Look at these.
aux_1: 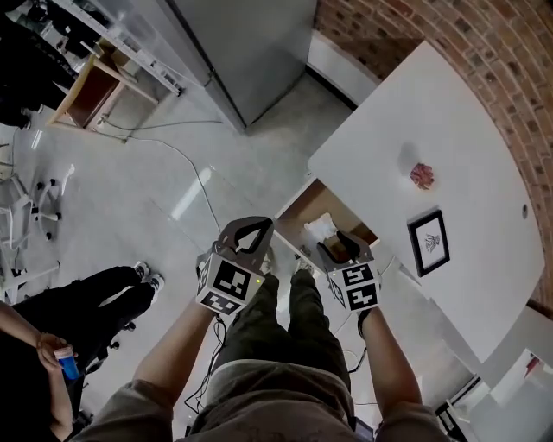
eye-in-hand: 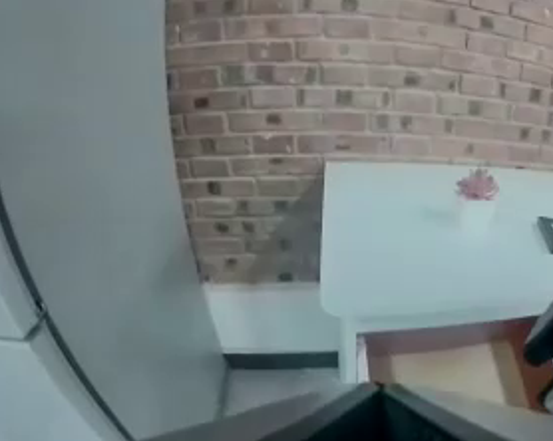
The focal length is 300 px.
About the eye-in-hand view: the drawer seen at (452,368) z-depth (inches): 15.1
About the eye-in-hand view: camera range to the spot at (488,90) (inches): 24.8
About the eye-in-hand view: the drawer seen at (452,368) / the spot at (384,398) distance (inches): 16.2
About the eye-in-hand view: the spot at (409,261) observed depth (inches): 11.9
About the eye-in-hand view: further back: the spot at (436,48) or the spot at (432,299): spot at (436,48)
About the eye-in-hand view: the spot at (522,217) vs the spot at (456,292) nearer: spot at (456,292)
